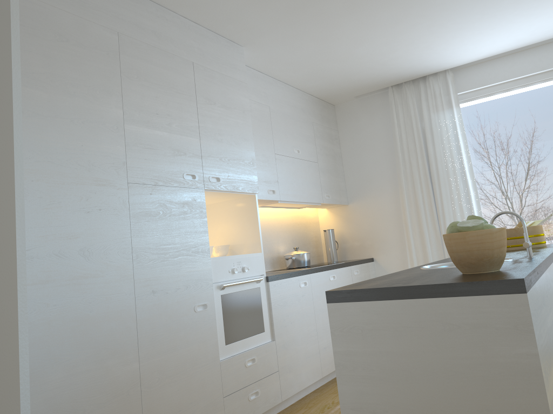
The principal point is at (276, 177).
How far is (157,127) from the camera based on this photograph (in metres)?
2.76

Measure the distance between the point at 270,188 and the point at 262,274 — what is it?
87cm

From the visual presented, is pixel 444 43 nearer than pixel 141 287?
No

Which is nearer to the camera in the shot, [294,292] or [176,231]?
[176,231]

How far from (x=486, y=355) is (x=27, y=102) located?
204 cm

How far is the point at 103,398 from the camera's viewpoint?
85.2 inches

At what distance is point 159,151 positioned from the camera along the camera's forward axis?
9.00 feet

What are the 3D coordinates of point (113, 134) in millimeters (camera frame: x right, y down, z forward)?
(-848, -221, 2489)

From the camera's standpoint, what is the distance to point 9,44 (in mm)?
1082

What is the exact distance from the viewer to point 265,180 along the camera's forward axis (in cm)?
398

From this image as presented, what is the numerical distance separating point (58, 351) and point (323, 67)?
10.4ft

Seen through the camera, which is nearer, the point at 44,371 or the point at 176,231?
the point at 44,371

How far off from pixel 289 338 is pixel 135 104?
6.53 feet

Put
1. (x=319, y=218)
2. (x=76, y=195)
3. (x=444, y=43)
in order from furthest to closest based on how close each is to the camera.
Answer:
1. (x=319, y=218)
2. (x=444, y=43)
3. (x=76, y=195)

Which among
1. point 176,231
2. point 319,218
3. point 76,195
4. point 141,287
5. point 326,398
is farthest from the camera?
point 319,218

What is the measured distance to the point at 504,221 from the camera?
14.8ft

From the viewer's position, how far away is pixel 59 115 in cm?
224

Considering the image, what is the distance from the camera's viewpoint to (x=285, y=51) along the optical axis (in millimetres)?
3868

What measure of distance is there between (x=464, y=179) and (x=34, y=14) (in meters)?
3.85

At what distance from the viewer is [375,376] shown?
1478 millimetres

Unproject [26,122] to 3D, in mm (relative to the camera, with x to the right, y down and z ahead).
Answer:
(-1099, -241, 2098)

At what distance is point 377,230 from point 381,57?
1.85 m

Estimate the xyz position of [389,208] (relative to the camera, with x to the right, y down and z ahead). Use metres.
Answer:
(1.19, 0.33, 5.03)
